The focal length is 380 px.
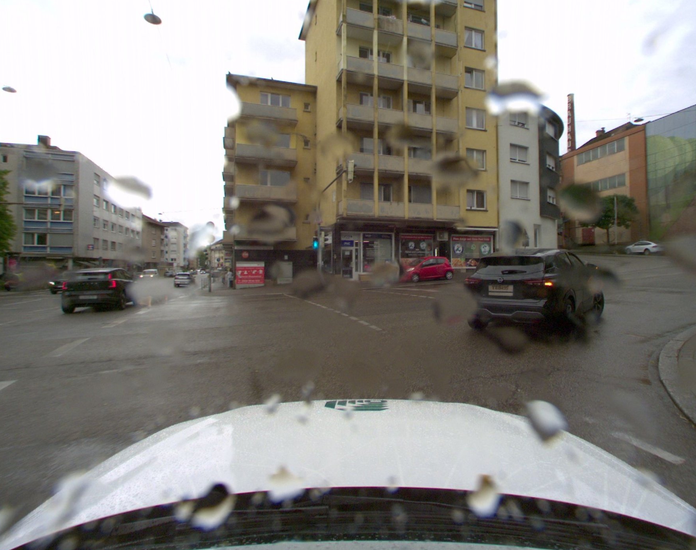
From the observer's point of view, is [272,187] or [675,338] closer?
[675,338]

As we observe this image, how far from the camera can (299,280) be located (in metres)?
29.6

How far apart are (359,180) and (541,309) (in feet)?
63.7

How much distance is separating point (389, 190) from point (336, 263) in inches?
249

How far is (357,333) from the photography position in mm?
7665

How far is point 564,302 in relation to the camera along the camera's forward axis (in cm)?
605

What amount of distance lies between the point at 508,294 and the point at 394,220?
19.0 meters

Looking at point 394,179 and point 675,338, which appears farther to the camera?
point 394,179

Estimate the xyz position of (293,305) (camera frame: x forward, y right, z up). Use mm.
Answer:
(13106, -1868, -1015)

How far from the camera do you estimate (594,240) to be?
5991cm

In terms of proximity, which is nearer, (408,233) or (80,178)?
(408,233)

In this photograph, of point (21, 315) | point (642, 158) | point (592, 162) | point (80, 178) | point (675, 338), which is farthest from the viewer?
point (592, 162)

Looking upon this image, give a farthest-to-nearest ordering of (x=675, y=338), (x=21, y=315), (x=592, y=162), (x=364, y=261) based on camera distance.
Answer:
(x=592, y=162) → (x=364, y=261) → (x=21, y=315) → (x=675, y=338)

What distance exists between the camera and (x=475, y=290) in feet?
22.7

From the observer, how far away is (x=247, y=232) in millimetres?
27209

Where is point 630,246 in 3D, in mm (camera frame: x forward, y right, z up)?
(46808, 34975, 3584)

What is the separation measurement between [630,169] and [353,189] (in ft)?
164

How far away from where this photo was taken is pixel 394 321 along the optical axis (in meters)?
8.96

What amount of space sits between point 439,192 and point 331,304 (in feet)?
54.3

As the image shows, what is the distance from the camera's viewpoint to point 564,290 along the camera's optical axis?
6.44 m

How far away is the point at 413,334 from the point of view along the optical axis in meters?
7.43

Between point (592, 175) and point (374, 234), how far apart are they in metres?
52.3

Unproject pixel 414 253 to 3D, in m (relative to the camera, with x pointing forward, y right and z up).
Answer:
(32.01, 5.59, 1.81)
